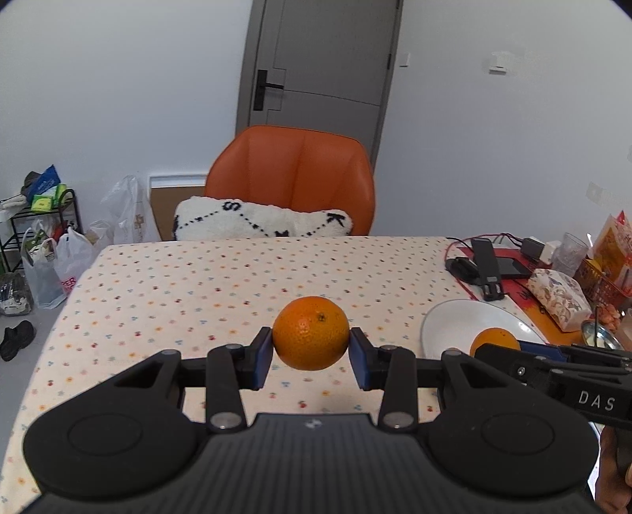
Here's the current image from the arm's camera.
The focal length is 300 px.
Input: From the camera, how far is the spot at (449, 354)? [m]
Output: Estimated at 0.097 m.
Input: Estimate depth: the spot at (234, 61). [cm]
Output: It's roughly 124.6 cm from the lens.
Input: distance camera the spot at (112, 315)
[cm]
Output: It's 29.6 cm away.
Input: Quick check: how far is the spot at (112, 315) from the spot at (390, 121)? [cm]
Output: The distance is about 173.3 cm.
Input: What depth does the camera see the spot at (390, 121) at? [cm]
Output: The depth is 158.2 cm.
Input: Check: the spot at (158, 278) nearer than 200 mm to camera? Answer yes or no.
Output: no
